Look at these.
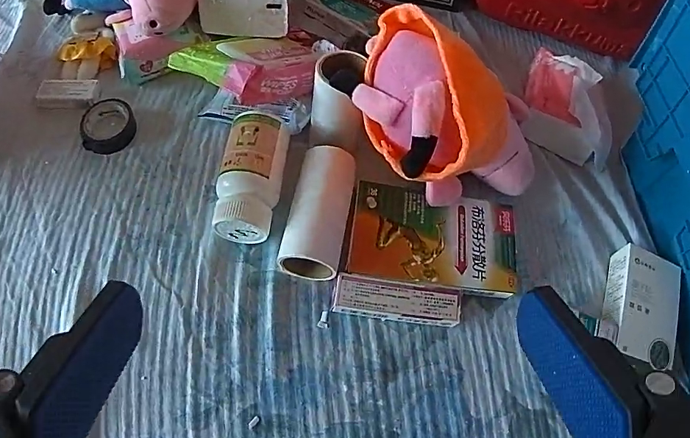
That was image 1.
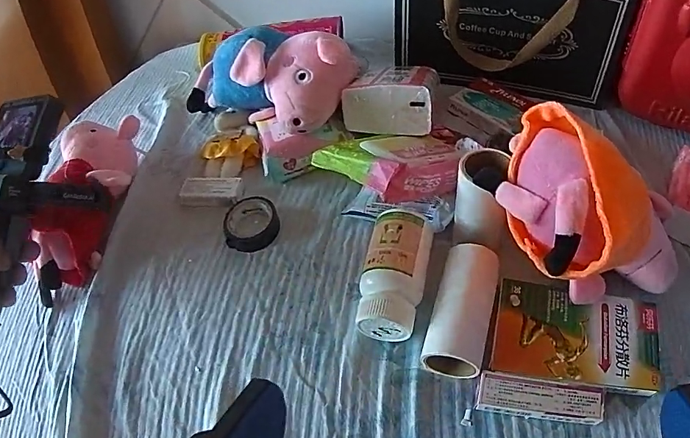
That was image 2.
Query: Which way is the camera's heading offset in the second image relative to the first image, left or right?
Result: Left.
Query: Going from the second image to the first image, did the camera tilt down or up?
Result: Down.
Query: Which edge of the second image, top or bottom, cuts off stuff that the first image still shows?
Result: Bottom.
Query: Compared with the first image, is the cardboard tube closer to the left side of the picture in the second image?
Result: No.
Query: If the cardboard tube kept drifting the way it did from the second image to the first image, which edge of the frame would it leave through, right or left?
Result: Left.
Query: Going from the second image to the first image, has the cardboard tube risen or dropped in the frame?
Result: Risen.
